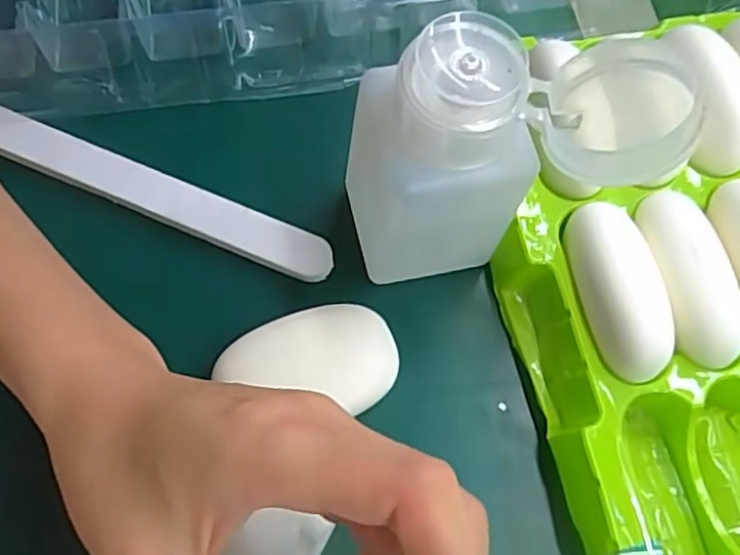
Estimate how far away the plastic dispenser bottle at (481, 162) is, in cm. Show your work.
Endpoints: (349, 146), (696, 146)
Actual size ≈ 12.1 cm
Apparent size = 696 - 349 = 347 px
Focal length ≈ 670 px
Distance = focal length × actual size / apparent size = 670 × 12.1 / 347 = 23.4 cm
